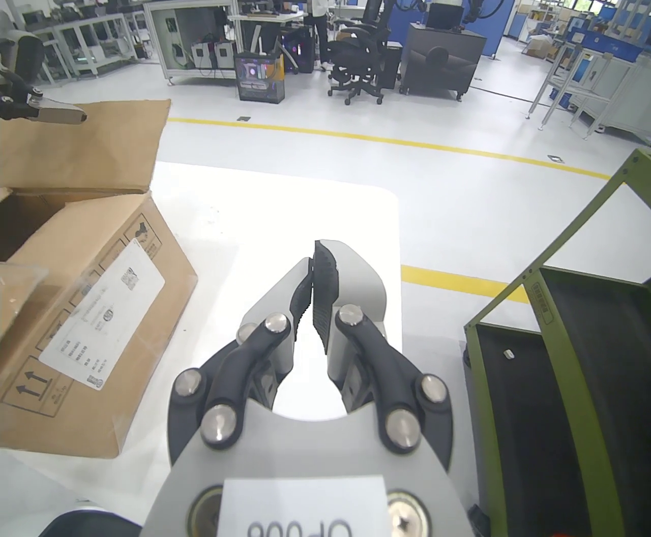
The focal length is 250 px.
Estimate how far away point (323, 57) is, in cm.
366.6
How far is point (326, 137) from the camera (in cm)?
211.8
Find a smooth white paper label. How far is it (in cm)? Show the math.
Position in the image: (100, 315)
Edge pixels: (67, 376), (143, 249)
Apparent size = √((143 − 67)² + (376 − 249)²) = 148 px
Physical size ≈ 13.3 cm
Distance from the camera = focal length × physical size / apparent size = 250 × 13.3 / 148 = 22.5 cm
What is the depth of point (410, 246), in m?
1.323
